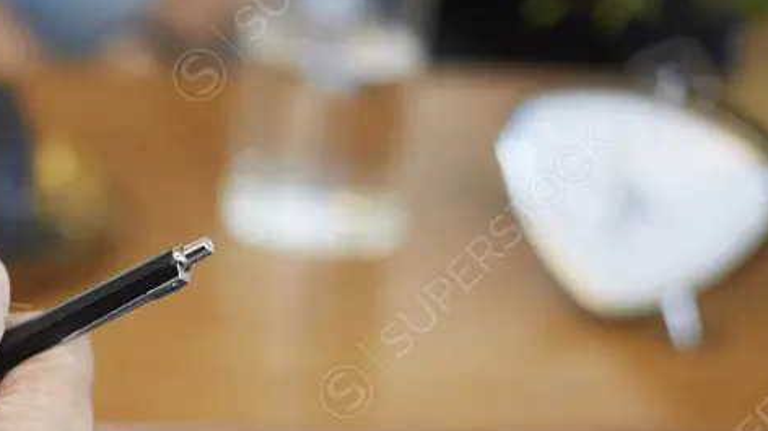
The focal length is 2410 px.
Prompt: How long would a straight line from pixel (x=404, y=347) to the pen clip at (x=132, y=304) be (m)?
Response: 0.44 m

Prompt: Checking: how far is the black pen from my camera right now (m)?
Response: 0.82 m

Prompt: From where this photo was taken, how far away is the pen clip at (x=132, y=304) (m)?
Response: 0.81 m

Prompt: What's the camera's distance to pixel (x=404, y=347) (m)?
Response: 1.23 m

Prompt: Tell me how far into the scene pixel (x=762, y=326) sits, measured from the camera. [m]
Response: 1.27 m

Prompt: Find the real distance, not the image one, between the black pen at (x=95, y=306) and pixel (x=467, y=353). [m]
Response: 0.46 m

Prompt: Check: pixel (x=711, y=147) nearer than 3 m to camera?
Response: yes

